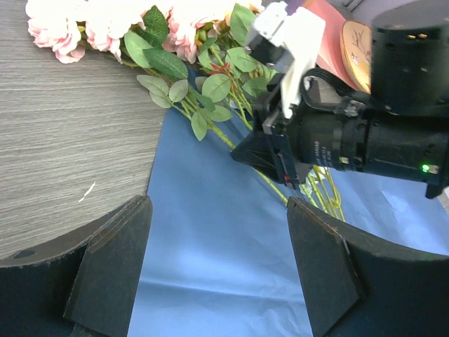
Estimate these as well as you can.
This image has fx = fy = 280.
Please estimate how far the pink rose @ (53, 29) lies ahead of the gripper tips along its pointing axis.
18.5 centimetres
Which way should I jog the tool to line it up with the pink rose @ (53, 29), left or right?
left
